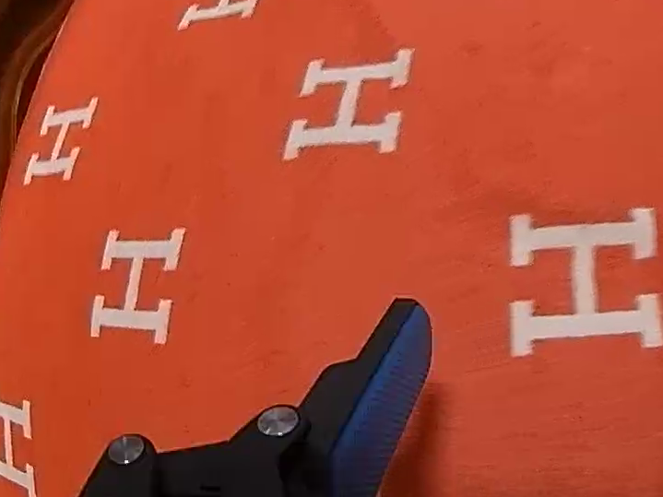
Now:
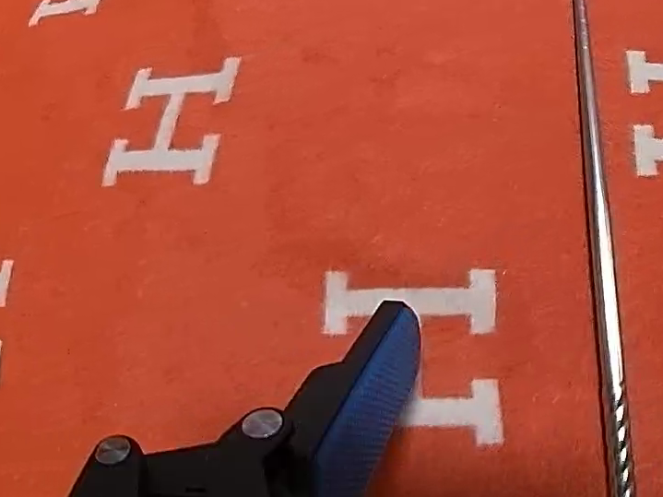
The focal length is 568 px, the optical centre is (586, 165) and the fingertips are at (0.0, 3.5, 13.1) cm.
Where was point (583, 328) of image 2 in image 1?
out of view
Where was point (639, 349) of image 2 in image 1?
out of view
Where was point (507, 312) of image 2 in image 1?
out of view
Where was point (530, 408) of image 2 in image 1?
out of view
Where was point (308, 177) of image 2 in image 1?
[485, 144]
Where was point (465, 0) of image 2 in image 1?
[601, 1]
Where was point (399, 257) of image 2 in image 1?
[571, 202]
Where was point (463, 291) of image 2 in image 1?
[627, 225]
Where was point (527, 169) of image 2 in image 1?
out of view
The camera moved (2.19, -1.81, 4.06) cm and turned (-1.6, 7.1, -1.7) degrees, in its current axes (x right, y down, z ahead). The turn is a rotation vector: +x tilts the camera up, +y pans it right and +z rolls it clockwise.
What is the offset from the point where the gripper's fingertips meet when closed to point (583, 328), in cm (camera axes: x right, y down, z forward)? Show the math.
Match in image 1: out of view, so can't triangulate
Depth by eye ≈ 14.4 cm
Right of the camera = (x - centre x) × depth / focal length = (583 - 586) × 14.4 / 568 = -0.1 cm
Down from the camera = (y - centre y) × depth / focal length = (328 - 165) × 14.4 / 568 = 4.1 cm
From the fingertips = (right, down, depth) - fingertips = (-0.1, 4.1, 14.4) - (0.0, 3.5, 13.1) = (-0.1, 0.6, 1.3) cm
Between the fingers? maybe
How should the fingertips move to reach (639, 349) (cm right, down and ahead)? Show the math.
Match in image 1: out of view, so can't triangulate
Depth by eye ≈ 14.3 cm
Right of the camera ≈ 1.4 cm
Down from the camera ≈ 4.8 cm
From the fingertips = (right, down, depth) - fingertips = (1.4, 4.8, 14.3) - (0.0, 3.5, 13.1) = (1.4, 1.3, 1.2) cm
Between the fingers? maybe
